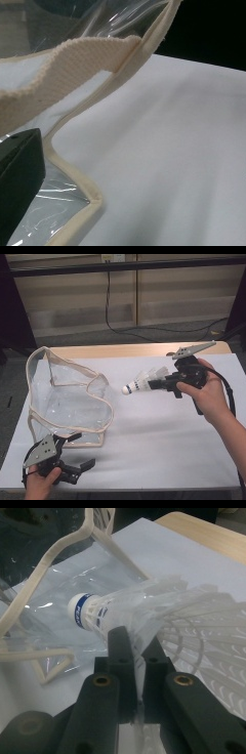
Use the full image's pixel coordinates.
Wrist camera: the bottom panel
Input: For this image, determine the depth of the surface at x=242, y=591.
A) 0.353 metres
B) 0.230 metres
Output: A)
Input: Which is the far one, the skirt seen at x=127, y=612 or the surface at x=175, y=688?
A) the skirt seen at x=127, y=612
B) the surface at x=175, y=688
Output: A)
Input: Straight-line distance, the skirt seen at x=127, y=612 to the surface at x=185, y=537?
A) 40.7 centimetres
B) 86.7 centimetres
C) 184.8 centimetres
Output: A)
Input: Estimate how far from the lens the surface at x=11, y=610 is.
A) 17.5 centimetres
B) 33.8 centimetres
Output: A)
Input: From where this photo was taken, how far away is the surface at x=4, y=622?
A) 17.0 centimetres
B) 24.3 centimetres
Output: A)
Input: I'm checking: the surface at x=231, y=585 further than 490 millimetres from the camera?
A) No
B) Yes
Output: A)
